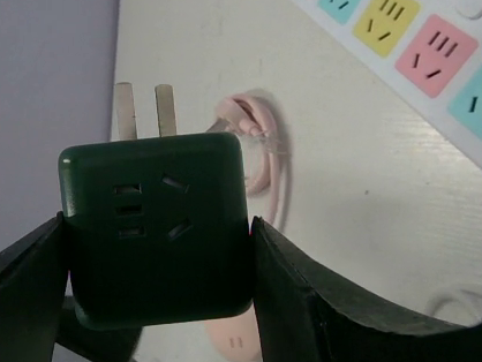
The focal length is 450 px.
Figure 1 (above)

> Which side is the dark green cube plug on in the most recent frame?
Left
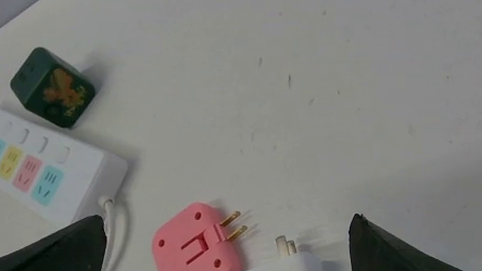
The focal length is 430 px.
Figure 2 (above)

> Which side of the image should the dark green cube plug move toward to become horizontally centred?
Right
